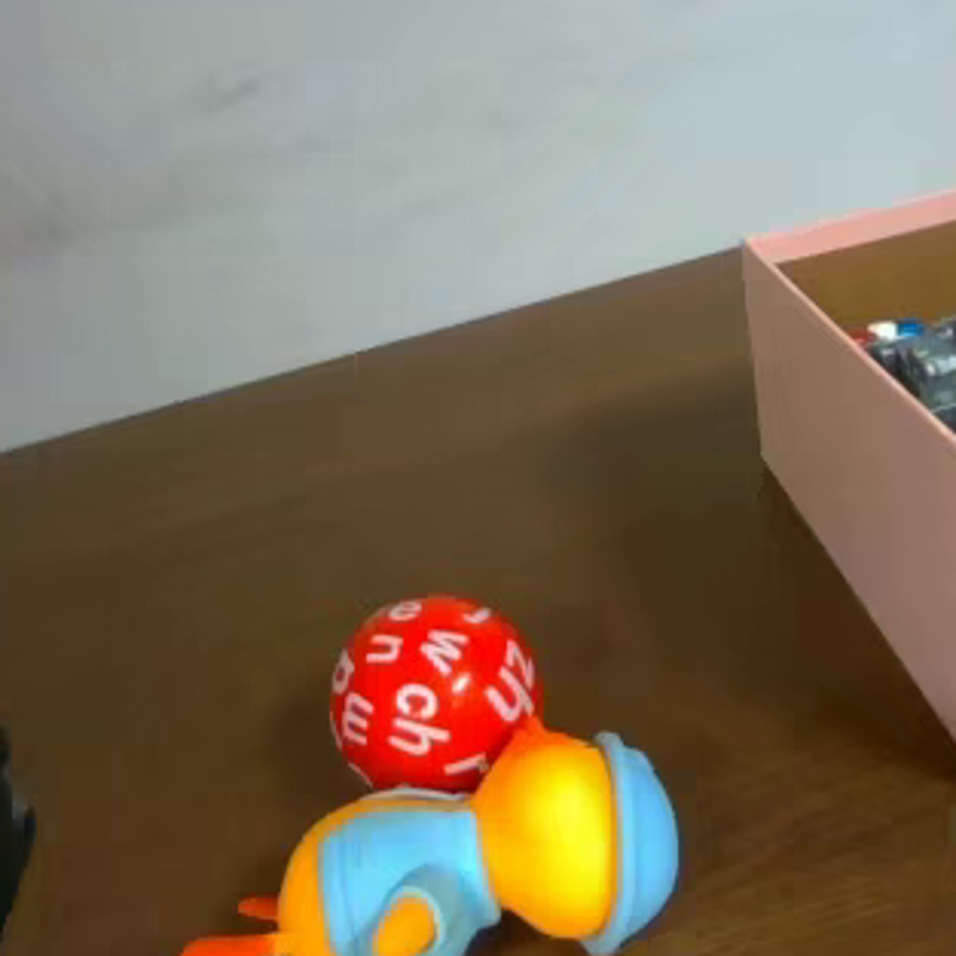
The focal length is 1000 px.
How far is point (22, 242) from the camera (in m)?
0.577
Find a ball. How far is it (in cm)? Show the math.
Position in the image: (435, 691)
Edge pixels: (361, 774), (494, 615)
Size in the image = √((494 − 361)² + (774 − 615)²) = 207 px
Real size ≈ 6.1 cm
Depth = focal length × real size / size in the image = 1000 × 6.1 / 207 = 29.5 cm
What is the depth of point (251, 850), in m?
0.315
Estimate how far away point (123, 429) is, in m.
0.617
